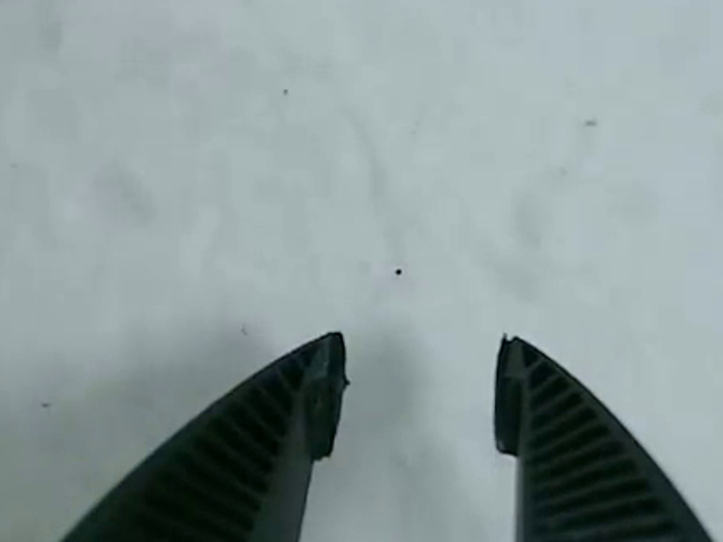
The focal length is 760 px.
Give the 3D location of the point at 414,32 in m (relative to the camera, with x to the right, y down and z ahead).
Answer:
(0.013, -0.058, 0.187)

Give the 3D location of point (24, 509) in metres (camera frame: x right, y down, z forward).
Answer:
(-0.066, 0.047, 0.155)

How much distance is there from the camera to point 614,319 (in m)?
0.174

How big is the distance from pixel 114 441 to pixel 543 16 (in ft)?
0.467

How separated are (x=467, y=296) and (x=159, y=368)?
0.225ft

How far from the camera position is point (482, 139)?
18.2 centimetres

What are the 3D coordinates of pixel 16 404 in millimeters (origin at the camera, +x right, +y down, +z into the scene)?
(-70, 27, 160)

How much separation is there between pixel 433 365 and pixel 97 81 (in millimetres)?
99

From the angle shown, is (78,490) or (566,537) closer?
(566,537)

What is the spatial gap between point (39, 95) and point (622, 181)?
0.448 ft

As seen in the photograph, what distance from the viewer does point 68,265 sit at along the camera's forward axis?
16.7 cm

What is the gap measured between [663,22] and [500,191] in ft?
0.218

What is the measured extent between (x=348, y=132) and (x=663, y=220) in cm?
7.9

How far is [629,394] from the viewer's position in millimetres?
170

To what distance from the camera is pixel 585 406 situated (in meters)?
0.114

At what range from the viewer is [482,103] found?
0.605 ft

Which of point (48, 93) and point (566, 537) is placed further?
point (48, 93)

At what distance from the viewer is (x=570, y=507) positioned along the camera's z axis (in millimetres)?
95

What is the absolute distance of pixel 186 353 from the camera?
16.4 cm

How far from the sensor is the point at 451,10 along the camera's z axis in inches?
7.45
